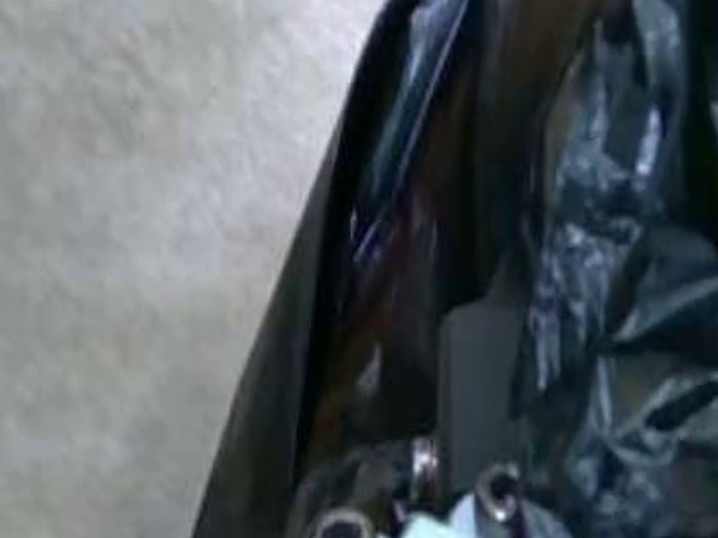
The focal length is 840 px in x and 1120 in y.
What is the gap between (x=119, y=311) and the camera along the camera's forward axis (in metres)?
0.45

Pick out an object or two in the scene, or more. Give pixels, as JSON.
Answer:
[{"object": "crinkled black bag", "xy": [681, 188]}]

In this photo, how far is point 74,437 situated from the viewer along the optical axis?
16.52 inches

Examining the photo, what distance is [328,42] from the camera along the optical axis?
1.910 feet

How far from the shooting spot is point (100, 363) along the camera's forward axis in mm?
437

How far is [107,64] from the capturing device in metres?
0.50

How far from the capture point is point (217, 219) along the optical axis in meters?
0.49

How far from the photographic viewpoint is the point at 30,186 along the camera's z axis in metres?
0.45

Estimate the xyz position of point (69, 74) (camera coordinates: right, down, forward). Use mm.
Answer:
(-155, -79, 483)

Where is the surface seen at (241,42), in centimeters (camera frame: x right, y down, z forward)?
(-7.2, -10.7, 54.7)

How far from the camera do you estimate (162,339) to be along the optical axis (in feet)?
1.50
